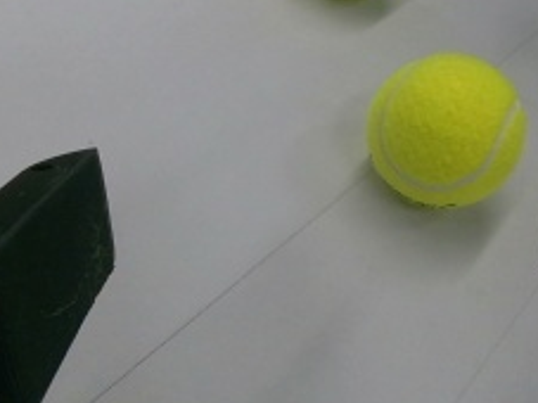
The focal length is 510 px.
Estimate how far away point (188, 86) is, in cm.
26.6
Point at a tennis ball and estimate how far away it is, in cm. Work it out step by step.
Position in the image: (449, 117)
Endpoints: (368, 130), (524, 130)
Size in pixels = 524 - 368 = 156 px
Actual size ~ 6.2 cm
Distance = focal length * actual size / size in pixels = 510 * 6.2 / 156 = 20.3 cm
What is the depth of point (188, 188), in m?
0.23
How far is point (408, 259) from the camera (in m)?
0.22
